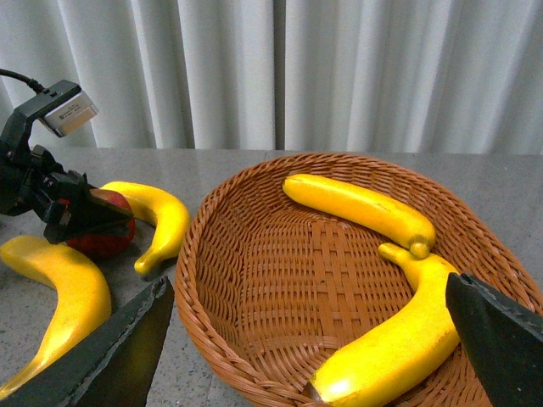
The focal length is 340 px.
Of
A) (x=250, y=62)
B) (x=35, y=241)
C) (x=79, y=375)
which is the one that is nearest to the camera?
(x=79, y=375)

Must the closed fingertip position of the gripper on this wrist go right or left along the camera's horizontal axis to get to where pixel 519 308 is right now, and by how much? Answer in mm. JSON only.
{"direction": "right", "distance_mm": 53}

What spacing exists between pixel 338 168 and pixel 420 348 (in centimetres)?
25.4

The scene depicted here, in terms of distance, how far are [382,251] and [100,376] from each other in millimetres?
306

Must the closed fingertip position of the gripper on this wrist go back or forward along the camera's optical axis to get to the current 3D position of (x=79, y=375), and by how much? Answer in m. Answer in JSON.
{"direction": "back", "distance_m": 0.038}

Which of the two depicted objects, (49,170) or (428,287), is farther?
(49,170)

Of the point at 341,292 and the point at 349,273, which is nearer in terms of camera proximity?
the point at 341,292

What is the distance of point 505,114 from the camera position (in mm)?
605

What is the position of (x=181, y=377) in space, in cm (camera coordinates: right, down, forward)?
(-6.6, 12.4, 24.4)

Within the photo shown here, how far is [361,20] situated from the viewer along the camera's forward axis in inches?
21.46

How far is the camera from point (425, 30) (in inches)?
21.60

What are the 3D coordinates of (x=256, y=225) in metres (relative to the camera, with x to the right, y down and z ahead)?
(-0.018, 0.021, 0.390)

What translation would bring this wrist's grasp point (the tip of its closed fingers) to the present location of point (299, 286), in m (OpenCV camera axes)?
(0.017, 0.050, 0.211)

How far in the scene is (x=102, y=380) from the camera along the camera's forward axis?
66mm

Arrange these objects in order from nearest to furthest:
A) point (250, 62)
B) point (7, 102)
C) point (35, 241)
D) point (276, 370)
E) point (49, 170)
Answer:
point (276, 370) < point (49, 170) < point (35, 241) < point (250, 62) < point (7, 102)

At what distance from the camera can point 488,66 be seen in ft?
1.888

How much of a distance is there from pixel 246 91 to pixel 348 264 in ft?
1.347

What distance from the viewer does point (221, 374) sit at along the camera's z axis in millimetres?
177

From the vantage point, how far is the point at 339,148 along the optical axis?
2.222ft

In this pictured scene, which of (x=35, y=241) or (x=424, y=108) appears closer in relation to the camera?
(x=35, y=241)

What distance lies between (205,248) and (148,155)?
1.313 feet

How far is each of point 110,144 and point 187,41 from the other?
0.260m

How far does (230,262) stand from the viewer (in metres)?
0.324

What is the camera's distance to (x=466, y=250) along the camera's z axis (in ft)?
0.977

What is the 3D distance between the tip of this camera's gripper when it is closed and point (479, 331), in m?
0.049

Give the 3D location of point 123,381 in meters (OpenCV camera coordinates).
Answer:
(-0.032, 0.038, 0.073)

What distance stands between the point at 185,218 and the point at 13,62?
504 millimetres
